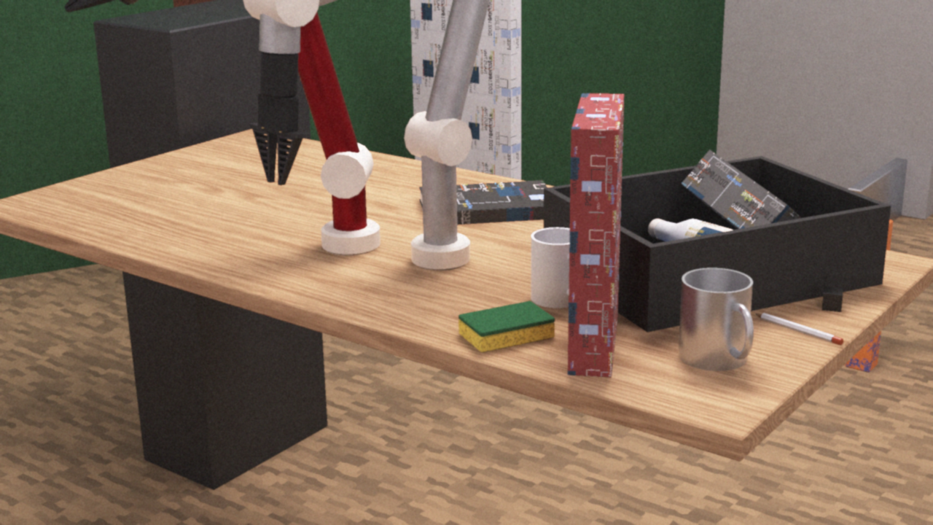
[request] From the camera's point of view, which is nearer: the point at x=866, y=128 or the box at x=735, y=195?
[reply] box at x=735, y=195
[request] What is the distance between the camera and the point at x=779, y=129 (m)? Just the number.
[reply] 5.03
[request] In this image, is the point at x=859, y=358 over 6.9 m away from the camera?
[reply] no
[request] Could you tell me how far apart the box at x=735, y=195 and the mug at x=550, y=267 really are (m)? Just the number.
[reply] 0.32
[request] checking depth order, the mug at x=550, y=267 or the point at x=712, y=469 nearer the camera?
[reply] mug at x=550, y=267
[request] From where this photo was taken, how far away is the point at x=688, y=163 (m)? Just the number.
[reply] 5.48
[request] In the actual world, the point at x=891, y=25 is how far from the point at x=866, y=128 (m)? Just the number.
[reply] 0.41
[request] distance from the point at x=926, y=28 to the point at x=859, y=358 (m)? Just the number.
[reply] 1.65
